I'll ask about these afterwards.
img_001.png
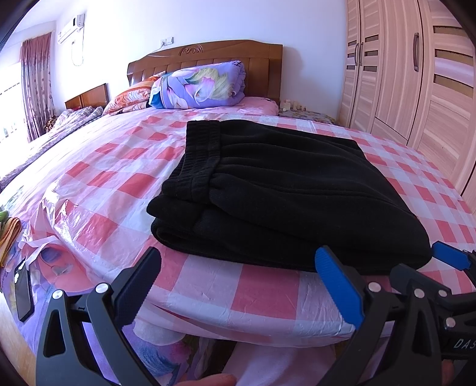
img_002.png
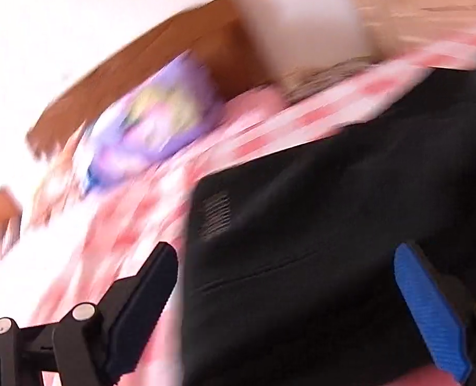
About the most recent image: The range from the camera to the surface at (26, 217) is 61 in.
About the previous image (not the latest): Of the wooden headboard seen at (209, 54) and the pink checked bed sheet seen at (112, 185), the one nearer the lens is the pink checked bed sheet.
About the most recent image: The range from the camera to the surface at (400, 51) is 51 in.
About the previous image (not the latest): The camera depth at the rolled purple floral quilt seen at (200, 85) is 44 in.
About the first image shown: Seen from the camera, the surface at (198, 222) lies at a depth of 6 in.
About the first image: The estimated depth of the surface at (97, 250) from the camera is 7 in.
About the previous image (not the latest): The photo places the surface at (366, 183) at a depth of 7 in.
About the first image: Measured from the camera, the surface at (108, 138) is 19 in away.
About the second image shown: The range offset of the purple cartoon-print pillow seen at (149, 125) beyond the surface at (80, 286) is 33 in.
